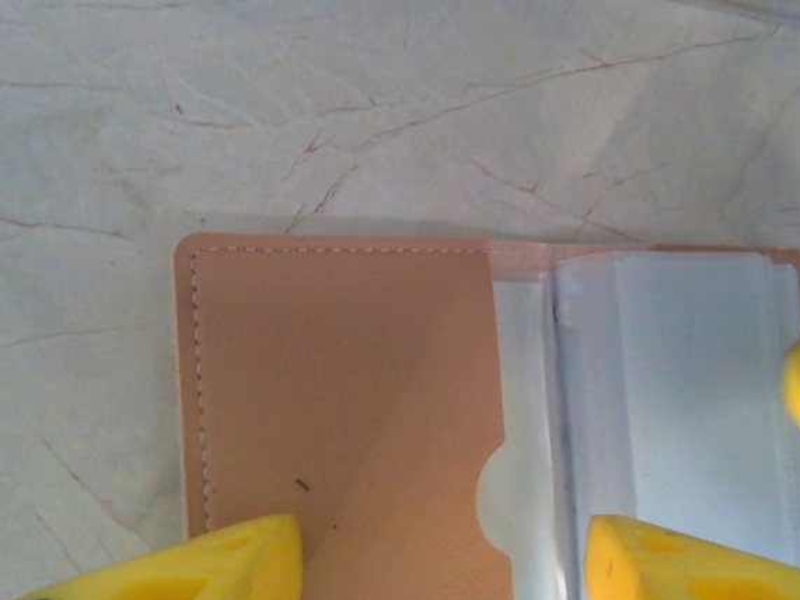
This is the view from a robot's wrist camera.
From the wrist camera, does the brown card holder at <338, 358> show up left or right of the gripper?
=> Left.
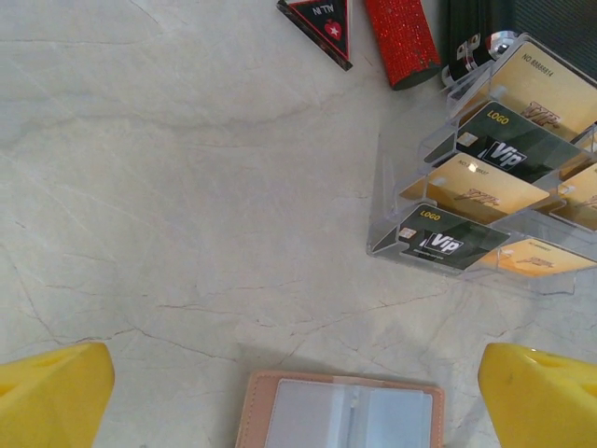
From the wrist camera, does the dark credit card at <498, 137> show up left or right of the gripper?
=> Right.
